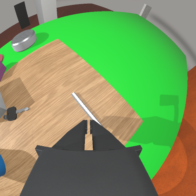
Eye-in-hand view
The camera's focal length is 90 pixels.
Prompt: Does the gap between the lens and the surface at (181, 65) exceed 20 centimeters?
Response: Yes.

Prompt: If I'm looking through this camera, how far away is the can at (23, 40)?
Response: ~14.8 centimeters.

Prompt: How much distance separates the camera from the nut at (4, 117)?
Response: ~11.0 centimeters.

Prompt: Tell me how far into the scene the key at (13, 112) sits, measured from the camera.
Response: ~11.8 centimeters.

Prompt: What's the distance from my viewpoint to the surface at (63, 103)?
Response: ~15.1 centimeters.

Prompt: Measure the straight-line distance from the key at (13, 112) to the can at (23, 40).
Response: ~19.2 centimeters.

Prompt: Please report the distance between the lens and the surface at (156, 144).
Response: ~16.1 centimeters.

